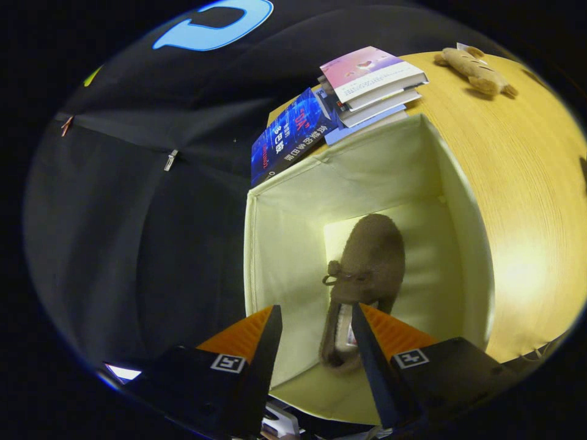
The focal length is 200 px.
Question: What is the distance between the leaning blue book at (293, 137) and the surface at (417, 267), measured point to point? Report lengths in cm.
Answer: Approximately 35.2 centimeters.

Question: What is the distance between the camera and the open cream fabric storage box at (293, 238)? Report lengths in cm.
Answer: Approximately 27.1 centimeters.

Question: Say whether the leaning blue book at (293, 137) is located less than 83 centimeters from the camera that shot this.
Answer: Yes.

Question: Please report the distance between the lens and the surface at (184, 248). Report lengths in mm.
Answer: Approximately 702 millimeters.

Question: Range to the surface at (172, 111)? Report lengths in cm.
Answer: Approximately 60.4 centimeters.

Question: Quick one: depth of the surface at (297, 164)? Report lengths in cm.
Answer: Approximately 18.5 centimeters.

